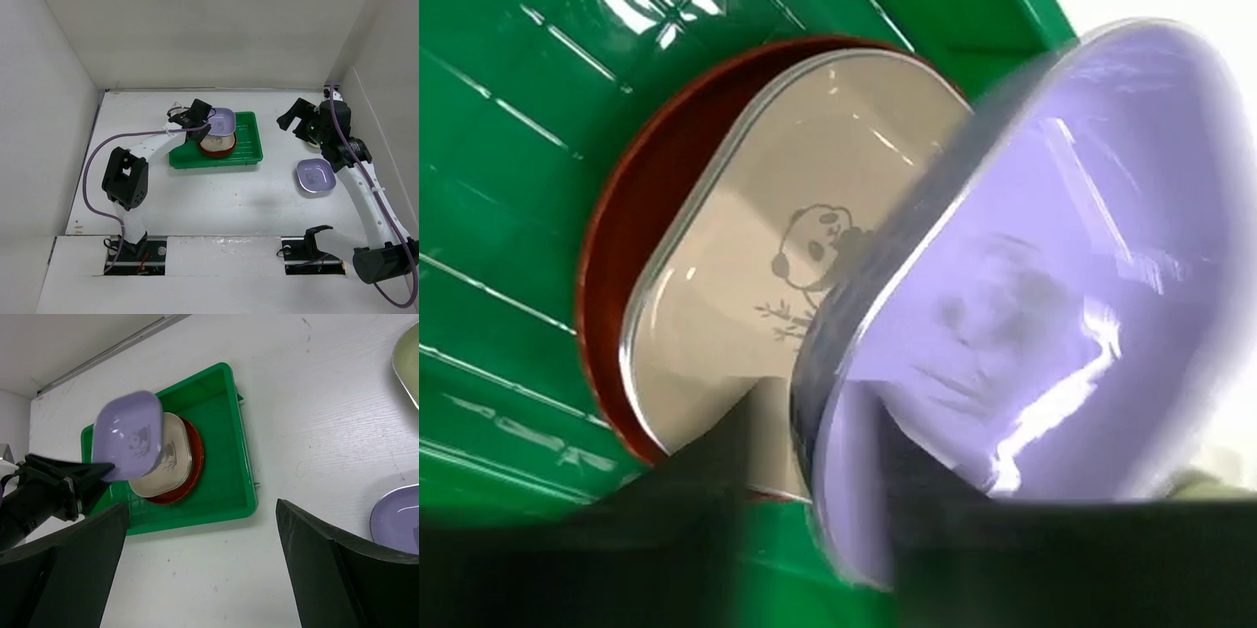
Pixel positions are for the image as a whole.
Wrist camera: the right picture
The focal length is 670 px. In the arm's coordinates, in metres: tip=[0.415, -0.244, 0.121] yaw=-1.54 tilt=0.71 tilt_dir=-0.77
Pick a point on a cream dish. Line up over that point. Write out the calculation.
Cream dish: pixel (731, 241)
Where the gripper would land: (711, 302)
Offset right in the picture ≈ 0.008 m
Offset up in the picture ≈ 0.018 m
Picture right, in the arm's axes = (cos(yaw), sin(yaw)) = (cos(-1.54), sin(-1.54)) = (0.031, -1.000)
Picture up, in the arm's axes = (-sin(yaw), cos(yaw)) = (1.000, 0.031)
Move = offset right × picture right + offset up × picture up = 0.008 × (0.031, -1.000) + 0.018 × (1.000, 0.031) = (0.018, -0.007) m
New position = tip + move = (0.415, -0.244) + (0.018, -0.007) = (0.433, -0.251) m
Length of the move = √(0.018² + (-0.007)²) = 0.019 m
Lined up before the move (within 0.02 m)? 0.019 < 0.02, so yes
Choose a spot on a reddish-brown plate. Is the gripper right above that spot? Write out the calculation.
Reddish-brown plate: pixel (612, 265)
Where the gripper would land: (711, 302)
Offset right in the picture ≈ -0.024 m
Offset up in the picture ≈ 0.012 m
Picture right, in the arm's axes = (cos(yaw), sin(yaw)) = (cos(-1.54), sin(-1.54)) = (0.031, -1.000)
Picture up, in the arm's axes = (-sin(yaw), cos(yaw)) = (1.000, 0.031)
Move = offset right × picture right + offset up × picture up = -0.024 × (0.031, -1.000) + 0.012 × (1.000, 0.031) = (0.011, 0.024) m
New position = tip + move = (0.415, -0.244) + (0.011, 0.024) = (0.426, -0.220) m
Length of the move = √(0.011² + 0.024²) = 0.026 m
Lined up (within 0.02 m)? 0.026 ≥ 0.02, so no
